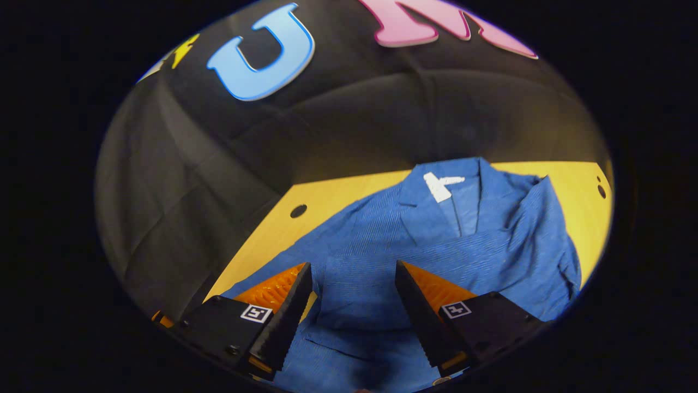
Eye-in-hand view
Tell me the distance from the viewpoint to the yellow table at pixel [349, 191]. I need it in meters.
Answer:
0.408
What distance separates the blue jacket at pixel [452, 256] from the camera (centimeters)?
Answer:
17.3
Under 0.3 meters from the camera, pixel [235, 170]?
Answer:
no
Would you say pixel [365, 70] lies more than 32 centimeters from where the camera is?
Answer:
no
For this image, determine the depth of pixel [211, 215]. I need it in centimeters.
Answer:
53.0
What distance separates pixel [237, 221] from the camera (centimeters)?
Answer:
58.6
